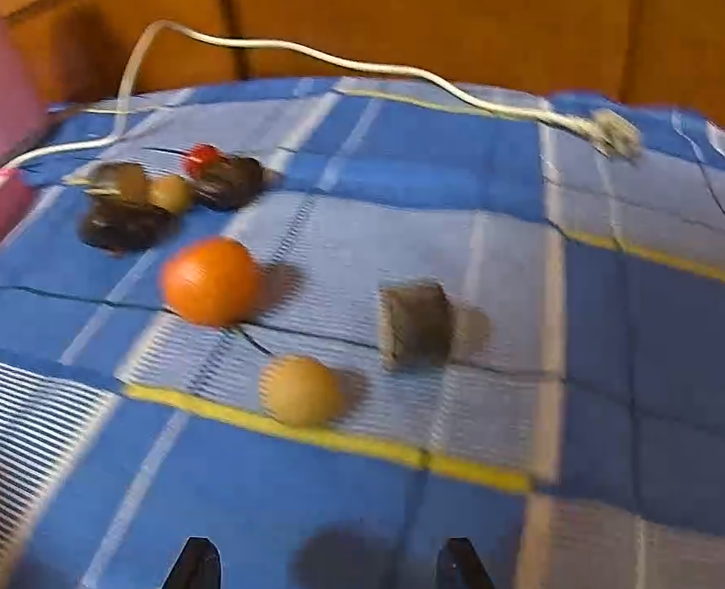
| depth reading for the spot at pixel column 227, row 539 (inches) | 5.6 |
| nearest to cam (the spot at pixel column 519, row 584|the spot at pixel column 106, row 341) | spot at pixel column 519, row 584 |
| the spot at pixel column 571, row 442 z-depth (inches) | 6.5 |
